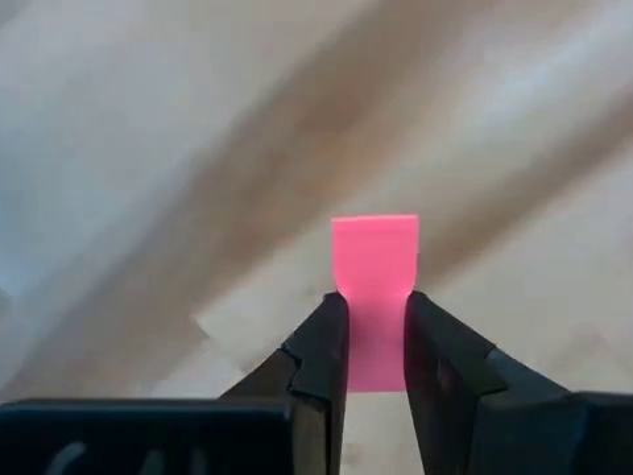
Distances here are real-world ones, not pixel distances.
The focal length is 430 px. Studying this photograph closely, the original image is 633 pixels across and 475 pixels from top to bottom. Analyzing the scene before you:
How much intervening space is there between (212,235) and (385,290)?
0.243 ft

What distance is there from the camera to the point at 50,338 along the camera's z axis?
164mm

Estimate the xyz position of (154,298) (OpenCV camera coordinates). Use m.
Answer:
(-0.059, 0.022, 0.158)

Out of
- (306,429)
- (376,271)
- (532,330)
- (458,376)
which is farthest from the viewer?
(532,330)

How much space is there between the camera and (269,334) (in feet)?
0.52

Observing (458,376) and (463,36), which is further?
(463,36)

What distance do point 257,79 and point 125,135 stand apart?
48mm

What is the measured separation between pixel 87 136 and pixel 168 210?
35 mm

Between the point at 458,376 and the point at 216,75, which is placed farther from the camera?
the point at 216,75

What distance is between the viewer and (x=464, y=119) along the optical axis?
0.14m

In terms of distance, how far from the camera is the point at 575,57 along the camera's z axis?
133mm

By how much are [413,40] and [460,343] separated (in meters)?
0.10

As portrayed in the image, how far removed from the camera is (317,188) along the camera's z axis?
0.481 feet

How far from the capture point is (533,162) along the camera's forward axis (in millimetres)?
141

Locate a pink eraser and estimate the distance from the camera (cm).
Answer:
(375,285), 10.2 cm

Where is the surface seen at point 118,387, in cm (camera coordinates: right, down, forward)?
(-7.6, 5.8, 16.7)

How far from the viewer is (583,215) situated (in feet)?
0.47

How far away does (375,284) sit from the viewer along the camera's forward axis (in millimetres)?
102
